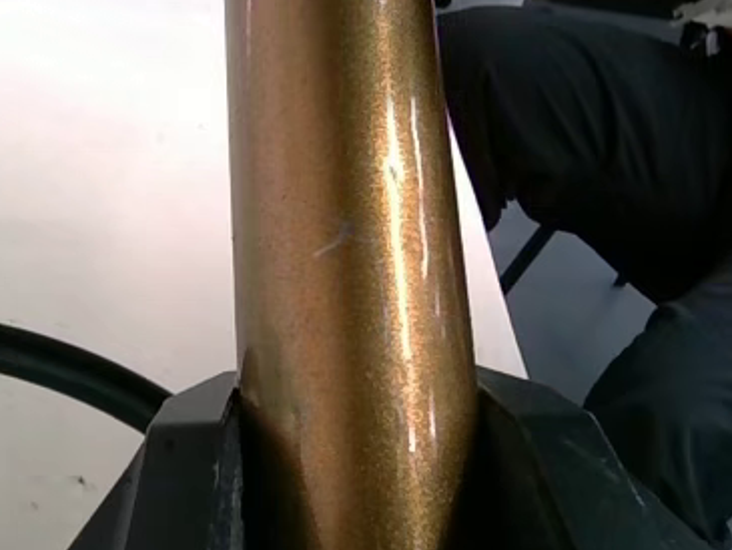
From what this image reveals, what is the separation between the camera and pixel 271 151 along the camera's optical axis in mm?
85

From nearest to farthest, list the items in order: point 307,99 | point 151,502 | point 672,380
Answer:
point 151,502, point 307,99, point 672,380

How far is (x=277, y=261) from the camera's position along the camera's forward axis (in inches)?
3.19

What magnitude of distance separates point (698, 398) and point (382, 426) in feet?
1.929

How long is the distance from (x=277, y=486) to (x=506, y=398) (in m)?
0.024

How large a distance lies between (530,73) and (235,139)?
0.809 m

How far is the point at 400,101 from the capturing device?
0.087 meters

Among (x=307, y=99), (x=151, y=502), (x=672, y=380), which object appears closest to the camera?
(x=151, y=502)

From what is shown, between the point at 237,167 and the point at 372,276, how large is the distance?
22 millimetres

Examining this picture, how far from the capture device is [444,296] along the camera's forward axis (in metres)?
0.081

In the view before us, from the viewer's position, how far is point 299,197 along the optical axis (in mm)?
82

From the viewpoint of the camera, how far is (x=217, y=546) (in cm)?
5.9

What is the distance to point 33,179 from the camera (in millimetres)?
286

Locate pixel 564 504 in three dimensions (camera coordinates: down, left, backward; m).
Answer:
(0.018, -0.015, -0.064)

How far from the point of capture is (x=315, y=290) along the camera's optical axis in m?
0.078

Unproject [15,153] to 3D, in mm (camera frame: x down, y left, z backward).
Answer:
(-47, 135, -295)

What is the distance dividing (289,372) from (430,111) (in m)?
0.034

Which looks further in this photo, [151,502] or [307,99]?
[307,99]

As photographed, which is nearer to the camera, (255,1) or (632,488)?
(632,488)

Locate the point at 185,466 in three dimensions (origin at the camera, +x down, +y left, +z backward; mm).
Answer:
(17, 16, -68)

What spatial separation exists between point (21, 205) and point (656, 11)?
0.219m

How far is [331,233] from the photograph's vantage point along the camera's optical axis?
0.080 m

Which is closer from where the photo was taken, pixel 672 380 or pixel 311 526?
pixel 311 526
